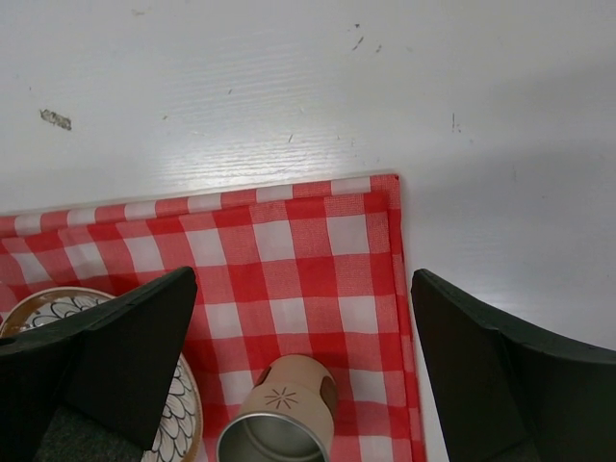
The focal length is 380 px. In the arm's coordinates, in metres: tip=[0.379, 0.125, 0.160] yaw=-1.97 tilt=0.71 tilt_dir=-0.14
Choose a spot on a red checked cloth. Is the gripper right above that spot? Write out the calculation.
Red checked cloth: at (298, 264)
Where the gripper would land: (348, 222)
Offset right in the image ≈ -0.038 m
Offset up in the image ≈ -0.034 m
Image right, in the arm's axes = (cos(yaw), sin(yaw)) = (cos(-1.97), sin(-1.97)) = (-0.389, -0.921)
Image up, in the arm's axes = (-sin(yaw), cos(yaw)) = (0.921, -0.389)
Move = offset right × image right + offset up × image up = -0.038 × (-0.389, -0.921) + (-0.034) × (0.921, -0.389) = (-0.017, 0.048) m
Goal = tip + move = (0.379, 0.125) + (-0.017, 0.048) = (0.362, 0.173) m
Distance to move = √((-0.017)² + 0.048²) = 0.051 m
Lined up (within 0.02 m)? 0.051 ≥ 0.02, so no
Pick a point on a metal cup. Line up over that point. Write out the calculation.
Metal cup: at (295, 409)
Where the gripper would land: (348, 222)
Offset right in the image ≈ -0.024 m
Offset up in the image ≈ -0.116 m
Image right, in the arm's axes = (cos(yaw), sin(yaw)) = (cos(-1.97), sin(-1.97)) = (-0.389, -0.921)
Image up, in the arm's axes = (-sin(yaw), cos(yaw)) = (0.921, -0.389)
Move = offset right × image right + offset up × image up = -0.024 × (-0.389, -0.921) + (-0.116) × (0.921, -0.389) = (-0.098, 0.067) m
Goal = tip + move = (0.379, 0.125) + (-0.098, 0.067) = (0.281, 0.192) m
Distance to move = √((-0.098)² + 0.067²) = 0.119 m
Lined up already (within 0.02 m)? 0.119 ≥ 0.02, so no
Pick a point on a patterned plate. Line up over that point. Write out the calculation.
Patterned plate: at (178, 435)
Where the gripper would land: (348, 222)
Offset right in the image ≈ -0.146 m
Offset up in the image ≈ -0.197 m
Image right, in the arm's axes = (cos(yaw), sin(yaw)) = (cos(-1.97), sin(-1.97)) = (-0.389, -0.921)
Image up, in the arm's axes = (-sin(yaw), cos(yaw)) = (0.921, -0.389)
Move = offset right × image right + offset up × image up = -0.146 × (-0.389, -0.921) + (-0.197) × (0.921, -0.389) = (-0.125, 0.211) m
Goal = tip + move = (0.379, 0.125) + (-0.125, 0.211) = (0.254, 0.336) m
Distance to move = √((-0.125)² + 0.211²) = 0.245 m
Lined up already (within 0.02 m)? 0.245 ≥ 0.02, so no
